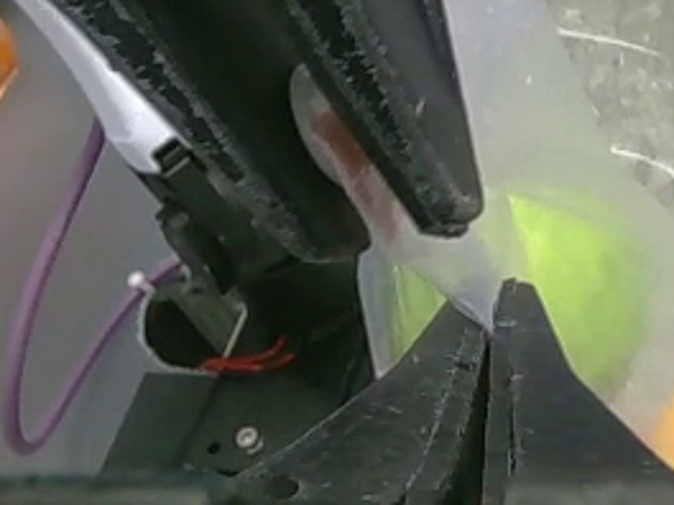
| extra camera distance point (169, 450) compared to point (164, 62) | 42 centimetres |
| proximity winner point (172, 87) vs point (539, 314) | Point (172, 87) |
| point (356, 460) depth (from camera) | 8 centimetres |
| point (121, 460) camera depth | 53 centimetres |
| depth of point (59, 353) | 59 centimetres |
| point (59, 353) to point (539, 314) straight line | 50 centimetres |
